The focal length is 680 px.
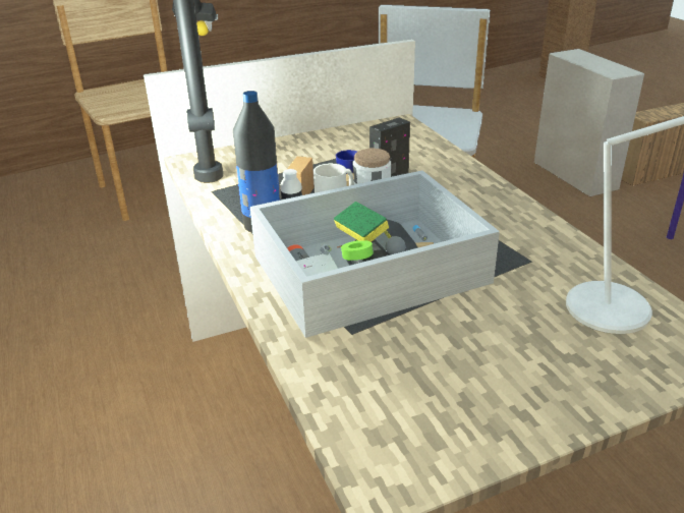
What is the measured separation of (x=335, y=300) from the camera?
120.0cm

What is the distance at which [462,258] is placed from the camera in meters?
1.27

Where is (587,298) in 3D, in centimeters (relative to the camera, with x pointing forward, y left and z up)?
(126.4, -46.4, -8.0)

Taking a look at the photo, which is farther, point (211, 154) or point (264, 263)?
point (211, 154)

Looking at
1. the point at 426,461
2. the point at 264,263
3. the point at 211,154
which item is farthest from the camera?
the point at 211,154

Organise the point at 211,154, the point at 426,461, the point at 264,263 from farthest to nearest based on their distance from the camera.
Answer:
the point at 211,154 > the point at 264,263 > the point at 426,461

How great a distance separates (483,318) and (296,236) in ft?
1.44

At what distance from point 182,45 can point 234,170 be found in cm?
36.2

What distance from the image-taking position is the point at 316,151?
191.4 centimetres

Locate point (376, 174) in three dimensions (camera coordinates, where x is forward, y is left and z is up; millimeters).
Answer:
(1535, -78, 186)

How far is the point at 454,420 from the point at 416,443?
7.5 centimetres

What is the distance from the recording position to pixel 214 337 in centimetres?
226.6

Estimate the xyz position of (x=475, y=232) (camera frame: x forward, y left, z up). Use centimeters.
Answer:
(133.5, -26.5, 4.7)

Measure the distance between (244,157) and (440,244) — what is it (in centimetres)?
46.8

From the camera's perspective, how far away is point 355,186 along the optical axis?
1452 mm

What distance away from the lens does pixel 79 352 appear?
87.30 inches

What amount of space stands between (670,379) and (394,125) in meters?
0.83

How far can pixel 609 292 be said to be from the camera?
4.052 ft

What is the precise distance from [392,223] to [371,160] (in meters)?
0.16

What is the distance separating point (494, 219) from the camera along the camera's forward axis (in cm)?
156.4

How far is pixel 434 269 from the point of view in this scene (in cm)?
126.0

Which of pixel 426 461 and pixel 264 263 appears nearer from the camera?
pixel 426 461
